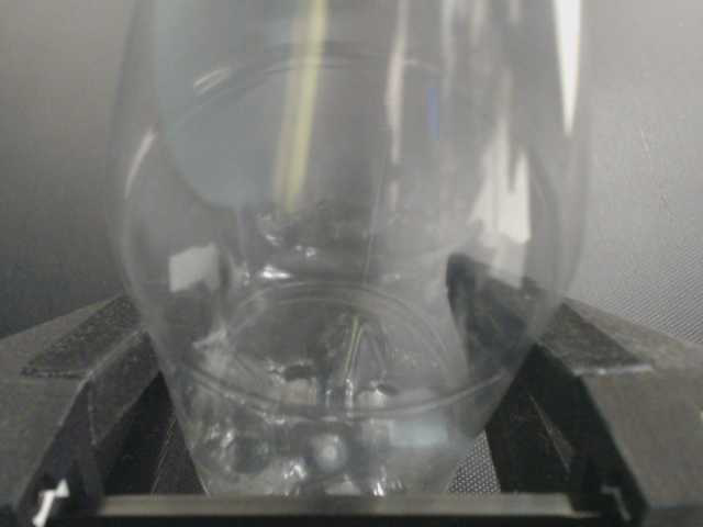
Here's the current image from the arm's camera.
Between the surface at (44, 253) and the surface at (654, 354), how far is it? 12 centimetres
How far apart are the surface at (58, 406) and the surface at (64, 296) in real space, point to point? 8 centimetres
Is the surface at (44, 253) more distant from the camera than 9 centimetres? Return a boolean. true
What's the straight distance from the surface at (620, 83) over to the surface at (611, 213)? 3 centimetres
